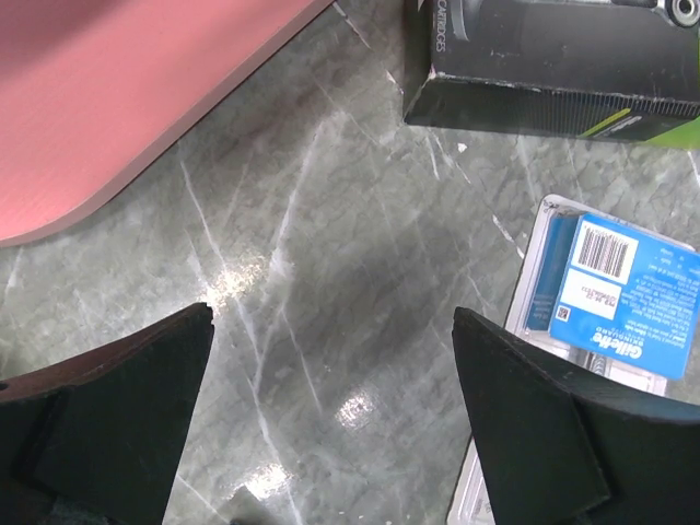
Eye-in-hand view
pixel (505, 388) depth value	3.9 in
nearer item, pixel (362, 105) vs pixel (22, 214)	pixel (22, 214)
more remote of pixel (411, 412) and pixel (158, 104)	pixel (411, 412)
